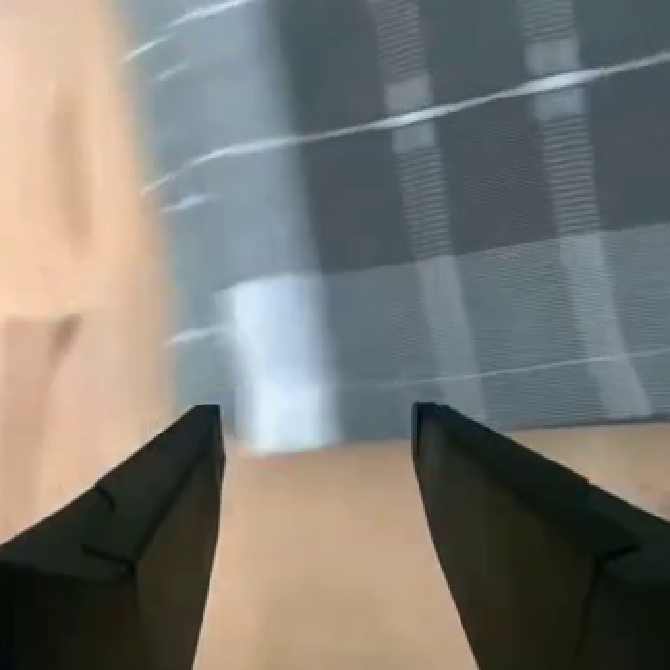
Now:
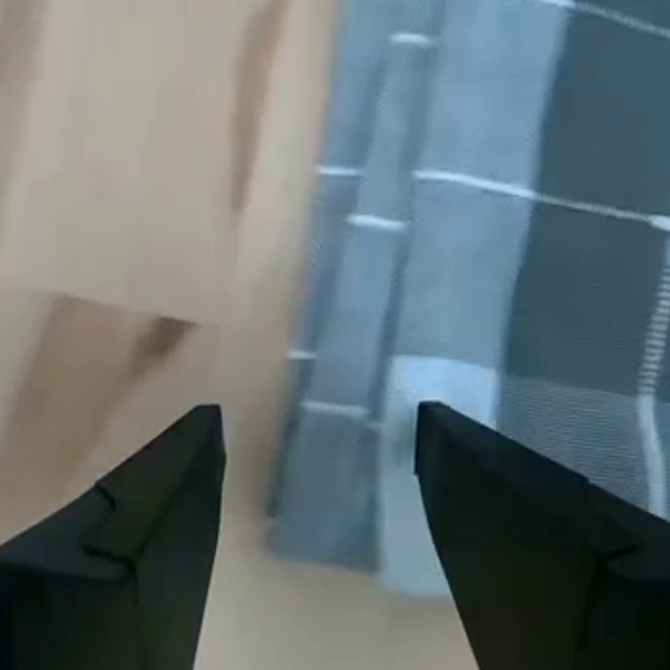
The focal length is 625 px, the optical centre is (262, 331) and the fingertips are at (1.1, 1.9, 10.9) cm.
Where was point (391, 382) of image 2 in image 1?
[229, 307]
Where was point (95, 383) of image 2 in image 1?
[34, 374]
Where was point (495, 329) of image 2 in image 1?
[298, 245]
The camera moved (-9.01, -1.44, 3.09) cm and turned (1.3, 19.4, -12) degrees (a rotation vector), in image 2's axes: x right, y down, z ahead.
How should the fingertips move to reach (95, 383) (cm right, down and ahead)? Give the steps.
Same point in image 1: (34, 374)
Lens distortion: small
With the camera's turn undone = (34, 374) rotated by (-1.3, -19.4, 12) degrees = (-258, 315)
Disparity in x = -258 − 95 = -353 px
Pixels from centre = -258 − 262 = -520 px
Depth = (focal length × move right − pixels from centre × move ahead) / disparity = (625 × (-9.01) − (-520) × 3.09) / (-353) = (-5631.25 − (-1606.8)) / (-353) = -4024.45 / (-353) = 11.4 cm
Right of the camera = (x − centre x) × depth / focal length = (95 − 262) × 11.4 / 625 = -3.0 cm
Down from the camera = (y − centre y) × depth / focal length = (383 − 331) × 11.4 / 625 = 0.9 cm
From the fingertips = (right, down, depth) − fingertips = (-3.0, 0.9, 11.4) − (1.1, 1.9, 10.9) = (-4.1, -1.0, 0.5) cm
If I closed now, would that point be between the fingertips? maybe
